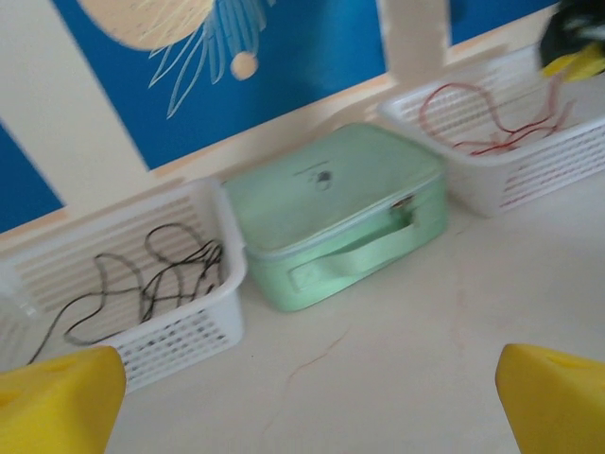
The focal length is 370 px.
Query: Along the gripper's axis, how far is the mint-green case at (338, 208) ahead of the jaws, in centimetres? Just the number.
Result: 30.3
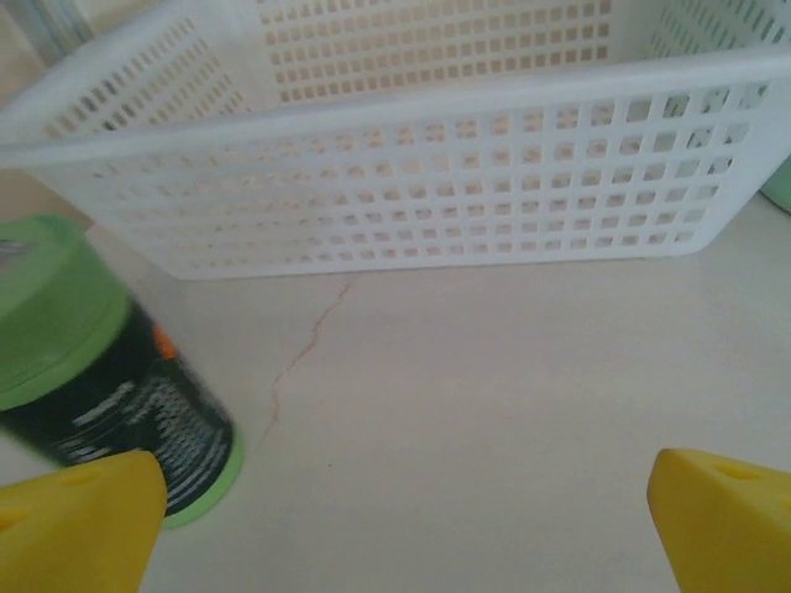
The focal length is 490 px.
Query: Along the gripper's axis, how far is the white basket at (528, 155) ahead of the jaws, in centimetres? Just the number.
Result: 10.2
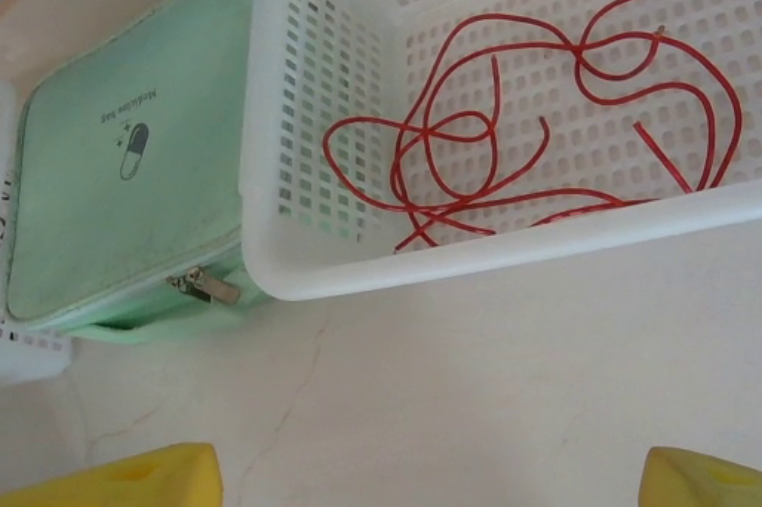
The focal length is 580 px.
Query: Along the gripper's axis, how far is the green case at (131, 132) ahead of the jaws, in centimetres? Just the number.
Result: 32.3
